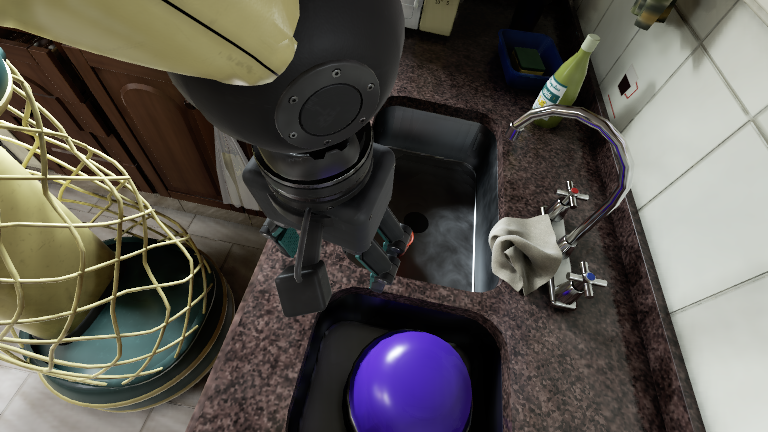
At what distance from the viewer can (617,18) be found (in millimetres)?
843

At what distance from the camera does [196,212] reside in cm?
156.9

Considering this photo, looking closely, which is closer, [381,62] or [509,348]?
[381,62]

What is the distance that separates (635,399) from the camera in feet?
1.614

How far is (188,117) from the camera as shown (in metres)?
1.092

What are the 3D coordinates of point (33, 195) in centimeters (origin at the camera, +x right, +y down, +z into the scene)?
(-82.7, -4.8, 82.8)

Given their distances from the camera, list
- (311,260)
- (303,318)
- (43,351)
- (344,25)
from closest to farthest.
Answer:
(344,25) → (311,260) → (303,318) → (43,351)

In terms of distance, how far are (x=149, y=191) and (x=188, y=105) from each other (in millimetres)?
675

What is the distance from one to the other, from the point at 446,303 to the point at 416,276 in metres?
0.207

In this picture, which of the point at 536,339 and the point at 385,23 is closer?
the point at 385,23

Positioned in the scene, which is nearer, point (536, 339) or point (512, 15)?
point (536, 339)

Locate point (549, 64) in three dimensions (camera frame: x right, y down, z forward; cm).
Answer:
(43.9, -40.2, 93.1)

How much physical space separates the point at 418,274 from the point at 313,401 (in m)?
0.311

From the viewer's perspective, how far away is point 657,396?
49.8 cm

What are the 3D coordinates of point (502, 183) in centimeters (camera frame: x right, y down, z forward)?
(23.8, -6.5, 70.5)

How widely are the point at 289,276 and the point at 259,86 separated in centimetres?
11.0

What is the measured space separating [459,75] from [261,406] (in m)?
0.823

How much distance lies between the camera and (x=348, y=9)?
9.8 centimetres

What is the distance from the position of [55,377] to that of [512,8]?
1749 millimetres

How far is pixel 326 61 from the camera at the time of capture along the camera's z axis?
100 mm

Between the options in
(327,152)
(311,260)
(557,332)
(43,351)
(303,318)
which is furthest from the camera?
(43,351)

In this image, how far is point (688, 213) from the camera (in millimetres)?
530

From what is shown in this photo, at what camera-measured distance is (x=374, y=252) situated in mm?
261
